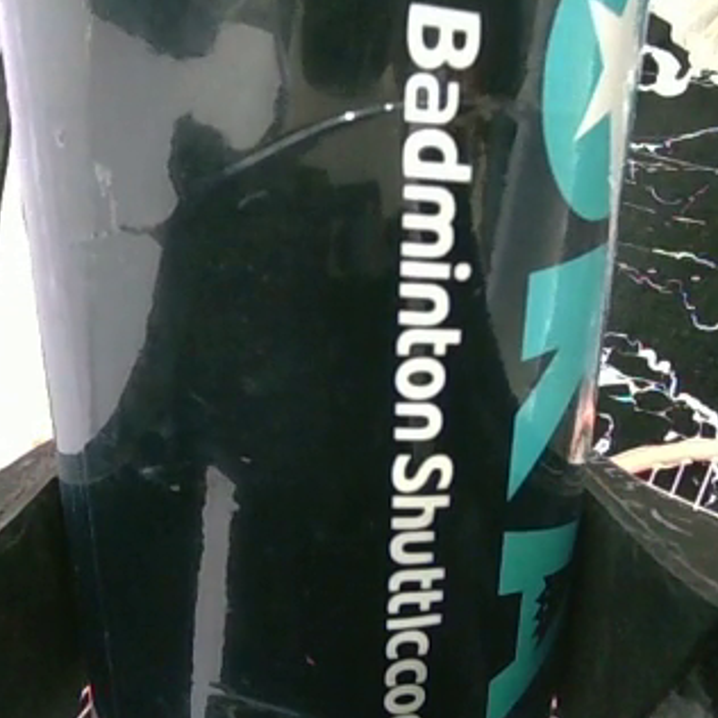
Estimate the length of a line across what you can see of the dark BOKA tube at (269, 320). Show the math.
Real span ≈ 6.0 cm
Edges: (42, 320), (600, 320)
Apparent span = 600 - 42 = 558 px
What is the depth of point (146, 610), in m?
0.096
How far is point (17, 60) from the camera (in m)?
0.087
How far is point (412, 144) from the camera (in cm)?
7.8
